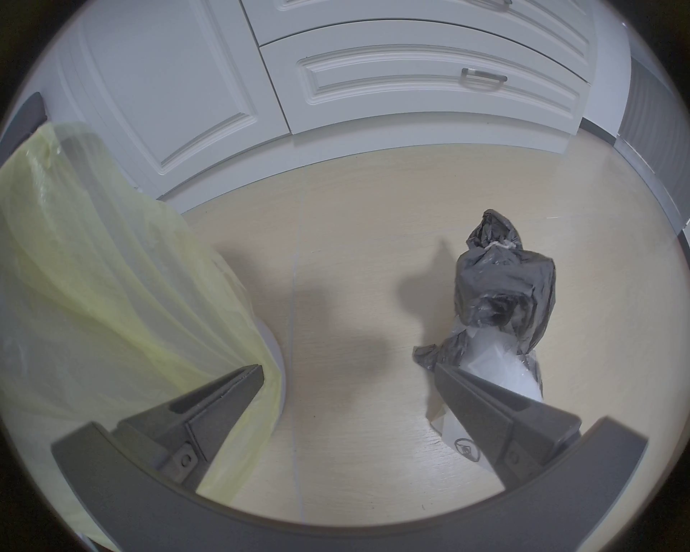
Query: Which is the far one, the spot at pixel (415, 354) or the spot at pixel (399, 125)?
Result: the spot at pixel (399, 125)
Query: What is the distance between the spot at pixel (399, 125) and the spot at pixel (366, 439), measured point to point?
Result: 0.504 m
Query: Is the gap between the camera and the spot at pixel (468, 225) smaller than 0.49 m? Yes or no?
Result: yes
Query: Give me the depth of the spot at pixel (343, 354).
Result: 0.188 m
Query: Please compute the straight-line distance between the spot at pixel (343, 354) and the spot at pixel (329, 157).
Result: 0.398 m
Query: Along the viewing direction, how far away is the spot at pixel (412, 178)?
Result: 0.300 m
